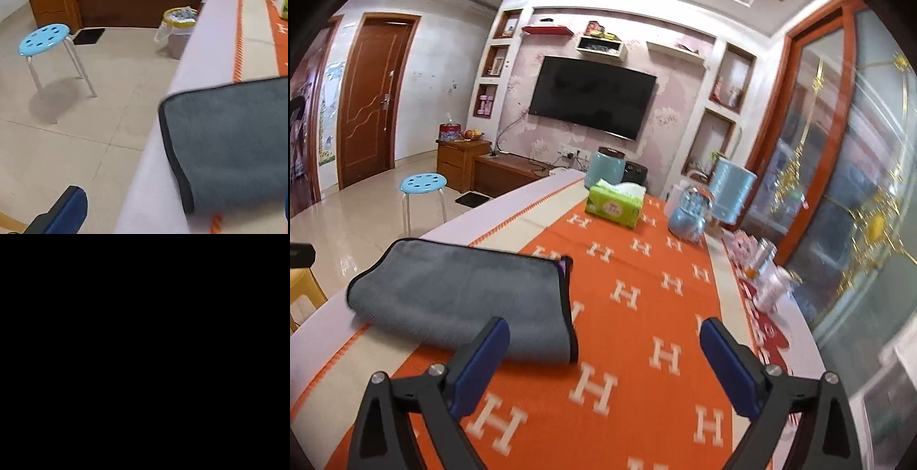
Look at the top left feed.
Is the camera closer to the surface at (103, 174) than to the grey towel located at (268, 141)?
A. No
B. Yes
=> A.
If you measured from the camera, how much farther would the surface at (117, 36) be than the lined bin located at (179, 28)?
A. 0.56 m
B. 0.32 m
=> A.
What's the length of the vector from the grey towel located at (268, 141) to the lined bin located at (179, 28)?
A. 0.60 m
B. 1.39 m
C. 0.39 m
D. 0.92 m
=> B.
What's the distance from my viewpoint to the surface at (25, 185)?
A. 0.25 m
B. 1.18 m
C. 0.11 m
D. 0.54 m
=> B.
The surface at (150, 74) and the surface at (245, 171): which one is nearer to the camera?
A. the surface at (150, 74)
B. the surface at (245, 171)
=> B.
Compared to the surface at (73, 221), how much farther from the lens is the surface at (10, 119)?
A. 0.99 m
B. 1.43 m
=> B.
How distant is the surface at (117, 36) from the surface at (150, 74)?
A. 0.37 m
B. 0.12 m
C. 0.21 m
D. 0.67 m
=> D.
